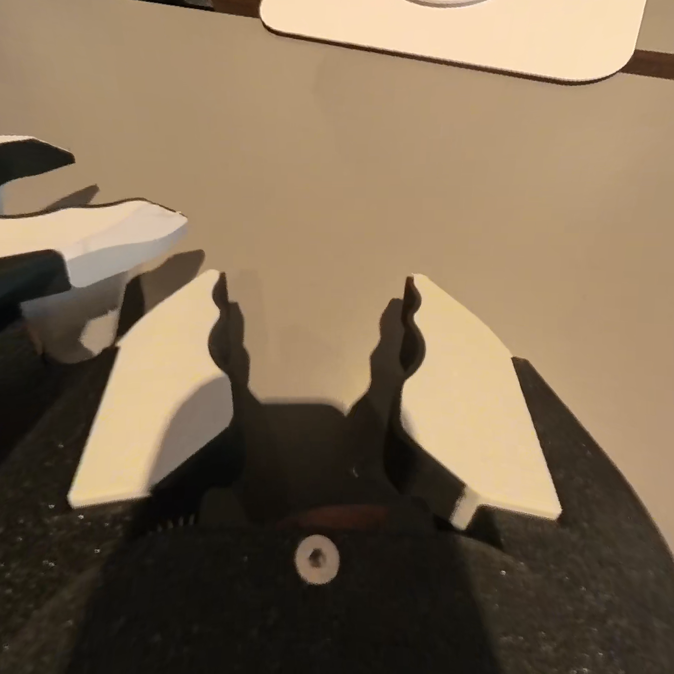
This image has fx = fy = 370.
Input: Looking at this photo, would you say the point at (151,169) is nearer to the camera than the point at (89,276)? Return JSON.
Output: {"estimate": false}
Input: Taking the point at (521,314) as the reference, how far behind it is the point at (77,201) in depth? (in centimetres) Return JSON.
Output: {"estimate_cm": 3.5}
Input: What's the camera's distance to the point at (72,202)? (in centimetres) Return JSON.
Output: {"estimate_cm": 19.7}
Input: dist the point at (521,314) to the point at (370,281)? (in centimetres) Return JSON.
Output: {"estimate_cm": 6.5}
